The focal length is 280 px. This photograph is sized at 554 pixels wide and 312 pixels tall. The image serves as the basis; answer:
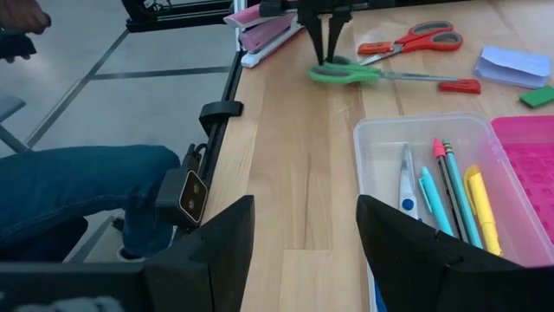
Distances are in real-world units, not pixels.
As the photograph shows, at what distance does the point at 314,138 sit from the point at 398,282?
0.277 meters

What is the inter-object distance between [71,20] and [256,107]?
341.5cm

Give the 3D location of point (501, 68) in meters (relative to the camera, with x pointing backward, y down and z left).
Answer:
(-0.359, -0.116, -0.289)

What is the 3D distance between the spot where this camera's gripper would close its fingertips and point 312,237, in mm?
173

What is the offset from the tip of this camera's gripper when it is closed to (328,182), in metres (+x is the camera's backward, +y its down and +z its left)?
(-0.196, 0.008, -0.044)

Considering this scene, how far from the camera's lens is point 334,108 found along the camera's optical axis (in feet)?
1.224

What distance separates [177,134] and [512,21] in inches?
57.31

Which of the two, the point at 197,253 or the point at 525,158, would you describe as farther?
the point at 525,158

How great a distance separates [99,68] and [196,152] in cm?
233.3

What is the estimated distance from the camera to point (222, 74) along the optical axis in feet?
6.114

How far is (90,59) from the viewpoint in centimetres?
225.4

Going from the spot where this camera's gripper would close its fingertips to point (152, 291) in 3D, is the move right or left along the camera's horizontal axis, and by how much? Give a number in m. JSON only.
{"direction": "left", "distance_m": 0.027}

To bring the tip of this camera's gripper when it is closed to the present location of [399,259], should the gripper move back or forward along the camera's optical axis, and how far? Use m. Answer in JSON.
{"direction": "back", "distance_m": 0.034}

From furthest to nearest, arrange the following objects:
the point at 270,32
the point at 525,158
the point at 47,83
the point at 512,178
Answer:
the point at 47,83 → the point at 270,32 → the point at 525,158 → the point at 512,178

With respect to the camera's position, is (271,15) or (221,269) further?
(271,15)

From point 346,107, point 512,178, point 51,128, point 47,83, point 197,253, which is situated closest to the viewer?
point 197,253

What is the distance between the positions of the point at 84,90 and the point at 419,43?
7.341 feet

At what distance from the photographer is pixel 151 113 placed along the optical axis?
1.700 metres

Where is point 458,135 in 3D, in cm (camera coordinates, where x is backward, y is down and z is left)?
(-29.6, -2.4, -19.1)

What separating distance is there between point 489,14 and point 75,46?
2.986 metres

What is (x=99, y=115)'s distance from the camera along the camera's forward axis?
1766mm

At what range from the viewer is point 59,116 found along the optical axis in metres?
1.820

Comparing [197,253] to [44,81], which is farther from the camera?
[44,81]

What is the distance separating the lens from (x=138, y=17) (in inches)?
22.53

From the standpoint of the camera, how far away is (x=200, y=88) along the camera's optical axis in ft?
5.916

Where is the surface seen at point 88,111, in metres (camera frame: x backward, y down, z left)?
(-1.808, -0.301, 1.228)

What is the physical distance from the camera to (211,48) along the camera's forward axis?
210.2 centimetres
